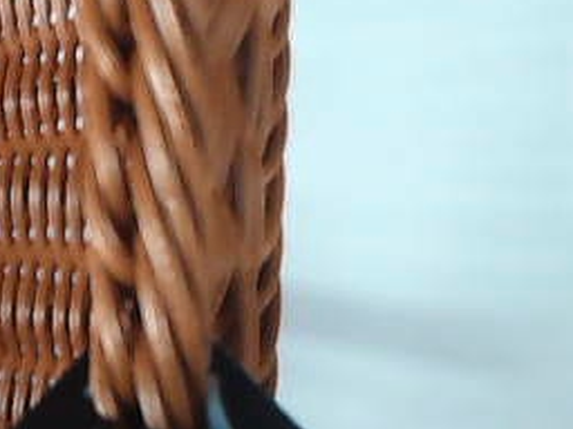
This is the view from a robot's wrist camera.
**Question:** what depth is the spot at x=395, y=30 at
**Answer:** 321 mm

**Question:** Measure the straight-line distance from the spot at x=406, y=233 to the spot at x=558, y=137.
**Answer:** 49 mm

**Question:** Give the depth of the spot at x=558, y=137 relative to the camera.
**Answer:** 289 mm

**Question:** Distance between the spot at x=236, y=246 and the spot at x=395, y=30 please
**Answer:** 206 mm

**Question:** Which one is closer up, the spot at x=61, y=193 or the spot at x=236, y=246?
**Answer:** the spot at x=236, y=246

